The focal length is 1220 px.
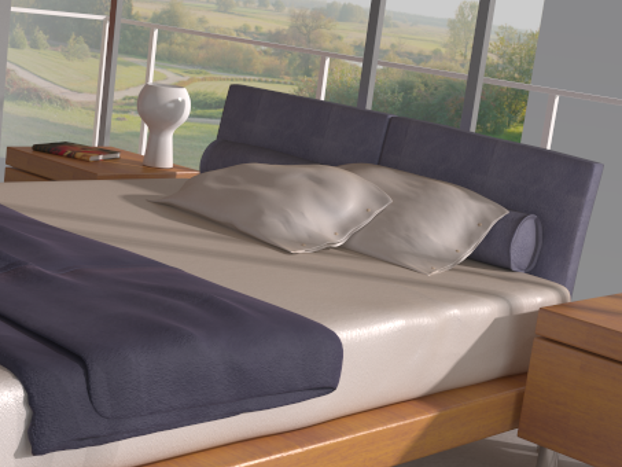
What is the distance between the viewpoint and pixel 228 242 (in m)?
3.74

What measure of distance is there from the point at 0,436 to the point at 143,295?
64 cm

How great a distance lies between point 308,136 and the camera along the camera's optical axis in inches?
182

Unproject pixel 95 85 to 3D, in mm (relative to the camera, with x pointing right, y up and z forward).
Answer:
(-4158, 2844, 23449)

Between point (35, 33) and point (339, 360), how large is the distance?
69.8 ft

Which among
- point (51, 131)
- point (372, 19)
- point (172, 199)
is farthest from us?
point (51, 131)

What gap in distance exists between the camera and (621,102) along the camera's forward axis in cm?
508

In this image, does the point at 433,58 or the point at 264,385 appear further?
the point at 433,58

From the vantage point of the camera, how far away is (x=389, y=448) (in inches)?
122

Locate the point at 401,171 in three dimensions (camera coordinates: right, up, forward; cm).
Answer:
(31, 21, 418)

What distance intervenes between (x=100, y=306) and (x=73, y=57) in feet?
69.8

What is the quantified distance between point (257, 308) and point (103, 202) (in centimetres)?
138

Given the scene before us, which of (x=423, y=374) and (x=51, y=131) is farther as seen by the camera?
(x=51, y=131)

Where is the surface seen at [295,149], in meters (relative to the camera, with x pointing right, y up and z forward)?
(-0.06, 0.32, 4.66)

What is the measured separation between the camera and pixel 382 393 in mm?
3128

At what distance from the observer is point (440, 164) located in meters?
4.22

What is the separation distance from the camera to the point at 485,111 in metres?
24.6

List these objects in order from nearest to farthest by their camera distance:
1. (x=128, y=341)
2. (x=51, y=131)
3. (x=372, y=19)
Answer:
(x=128, y=341) < (x=372, y=19) < (x=51, y=131)

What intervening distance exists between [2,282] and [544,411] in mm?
1561

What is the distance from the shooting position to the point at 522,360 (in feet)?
11.9

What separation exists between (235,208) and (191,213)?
261mm

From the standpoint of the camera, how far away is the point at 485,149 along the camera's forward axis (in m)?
4.12

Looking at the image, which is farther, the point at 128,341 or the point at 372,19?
the point at 372,19
